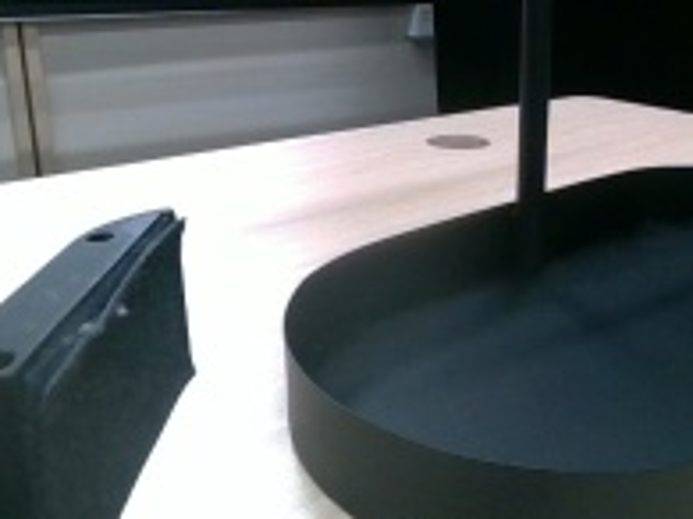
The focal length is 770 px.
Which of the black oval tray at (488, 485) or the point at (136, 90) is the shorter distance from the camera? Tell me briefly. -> the black oval tray at (488, 485)
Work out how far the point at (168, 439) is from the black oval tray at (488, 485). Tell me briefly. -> About 10.9 cm.
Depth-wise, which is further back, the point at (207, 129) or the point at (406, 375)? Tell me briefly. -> The point at (207, 129).
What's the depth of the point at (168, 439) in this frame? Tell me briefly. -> Depth: 24.2 cm.
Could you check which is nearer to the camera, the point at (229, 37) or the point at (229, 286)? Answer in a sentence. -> It's the point at (229, 286).
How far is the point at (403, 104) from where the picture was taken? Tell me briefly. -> Approximately 178.0 cm.
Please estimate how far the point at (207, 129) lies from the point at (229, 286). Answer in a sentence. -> The distance is about 127.4 cm.
